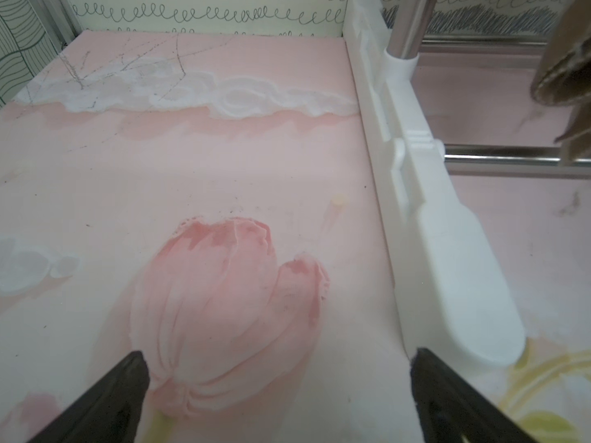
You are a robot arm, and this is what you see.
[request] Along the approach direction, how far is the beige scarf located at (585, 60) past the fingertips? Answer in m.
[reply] approx. 0.072 metres
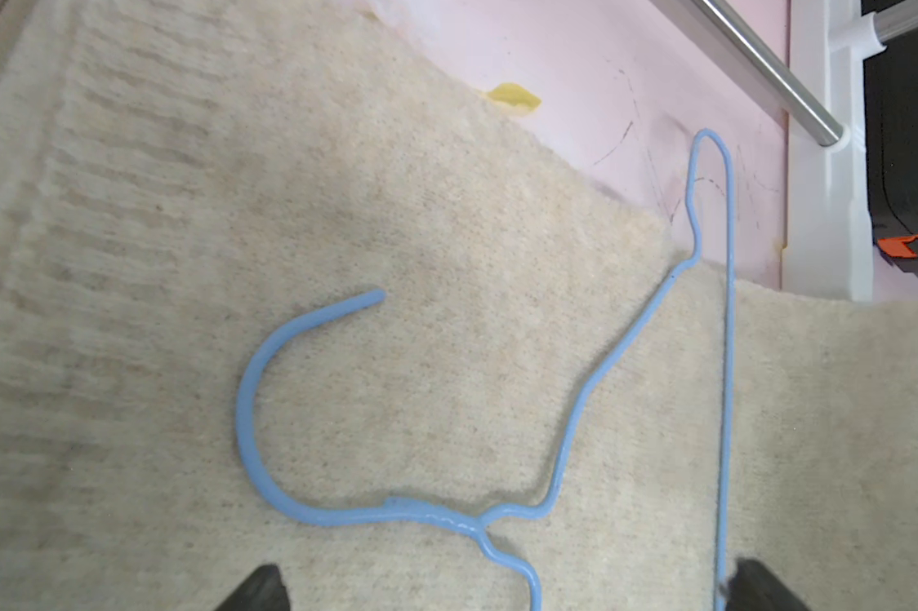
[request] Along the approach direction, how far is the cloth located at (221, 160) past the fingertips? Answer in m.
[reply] approx. 0.080 metres
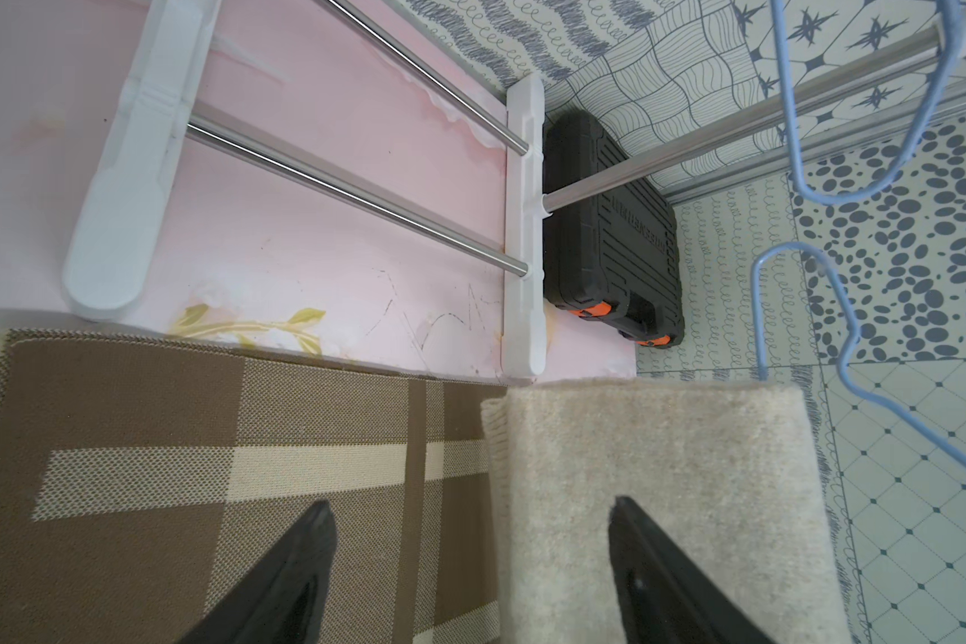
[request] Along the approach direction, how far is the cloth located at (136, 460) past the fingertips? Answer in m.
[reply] approx. 0.094 metres
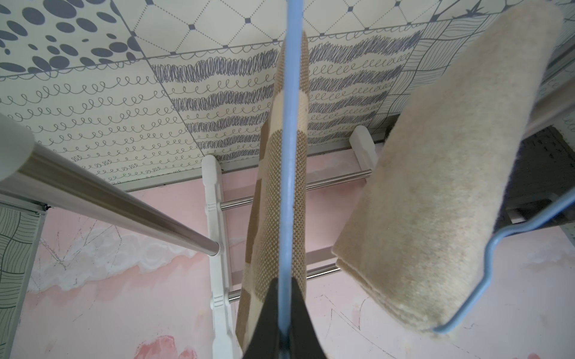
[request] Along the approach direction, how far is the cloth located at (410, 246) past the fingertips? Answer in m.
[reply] approx. 0.070 metres
